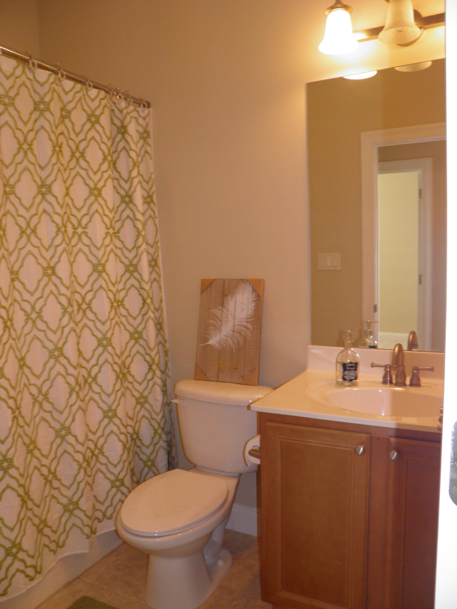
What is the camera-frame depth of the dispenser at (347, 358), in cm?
182.4
